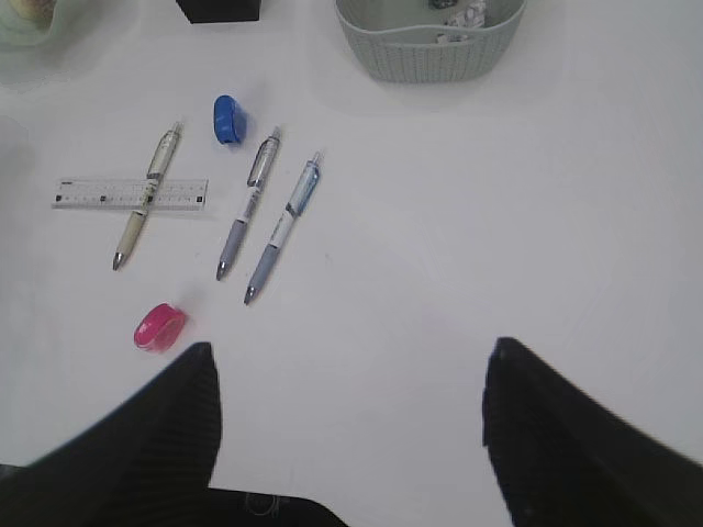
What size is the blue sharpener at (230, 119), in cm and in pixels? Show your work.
True span ≈ 4.4 cm
Edge pixels: (230, 96), (230, 145)
Span in the image = 145 − 96 = 49 px
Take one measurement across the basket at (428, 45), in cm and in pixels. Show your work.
True span ≈ 13.1 cm
Edge pixels: (347, 41), (510, 41)
Span in the image = 510 − 347 = 163 px
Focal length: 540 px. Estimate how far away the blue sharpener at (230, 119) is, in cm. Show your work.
Depth = focal length × true span / span in the image = 540 × 4.4 / 49 = 48.5 cm
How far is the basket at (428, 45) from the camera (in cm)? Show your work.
Depth = focal length × true span / span in the image = 540 × 13.1 / 163 = 43.4 cm
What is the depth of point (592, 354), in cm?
42.1
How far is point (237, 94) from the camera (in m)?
0.52
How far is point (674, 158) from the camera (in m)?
0.45
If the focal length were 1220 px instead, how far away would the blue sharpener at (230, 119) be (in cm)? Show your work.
Depth = focal length × true span / span in the image = 1220 × 4.4 / 49 = 109.6 cm
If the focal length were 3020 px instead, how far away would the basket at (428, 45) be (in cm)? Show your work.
Depth = focal length × true span / span in the image = 3020 × 13.1 / 163 = 242.7 cm
